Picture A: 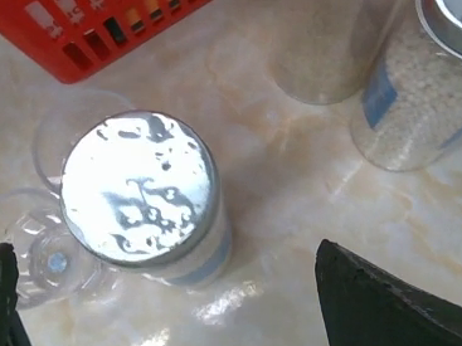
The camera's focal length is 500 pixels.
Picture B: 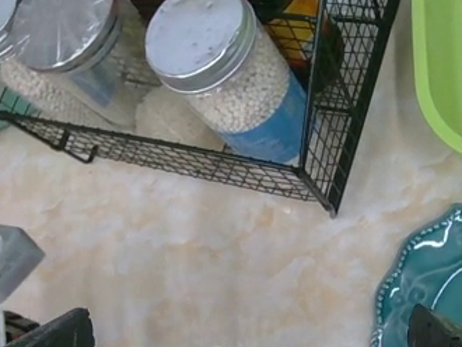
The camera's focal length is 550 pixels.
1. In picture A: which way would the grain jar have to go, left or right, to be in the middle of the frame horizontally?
Right
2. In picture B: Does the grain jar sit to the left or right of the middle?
Left
